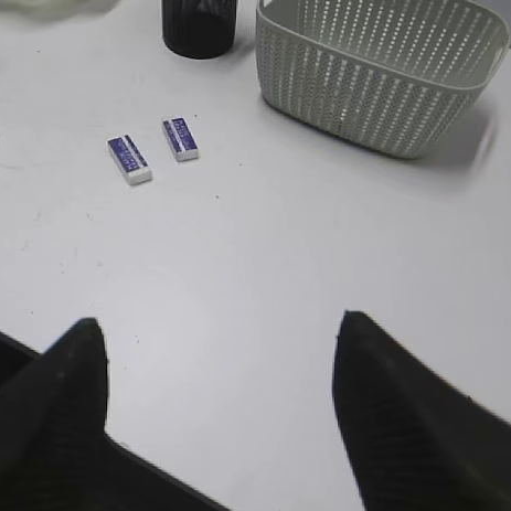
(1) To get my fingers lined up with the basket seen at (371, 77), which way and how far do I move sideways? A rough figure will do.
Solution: 12 cm to the right or so.
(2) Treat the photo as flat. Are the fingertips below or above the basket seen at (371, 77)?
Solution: The fingertips appear below the basket seen at (371, 77) in the photo.
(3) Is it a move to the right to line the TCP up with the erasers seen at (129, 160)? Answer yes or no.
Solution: no
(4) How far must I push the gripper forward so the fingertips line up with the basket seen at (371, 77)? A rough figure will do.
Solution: Still 35 cm.
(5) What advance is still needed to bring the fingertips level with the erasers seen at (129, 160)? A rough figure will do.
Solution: The erasers seen at (129, 160) is 34 cm ahead.
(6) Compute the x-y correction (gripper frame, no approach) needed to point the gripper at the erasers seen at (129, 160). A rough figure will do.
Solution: You'd move 7 cm to the left and 5 cm down.
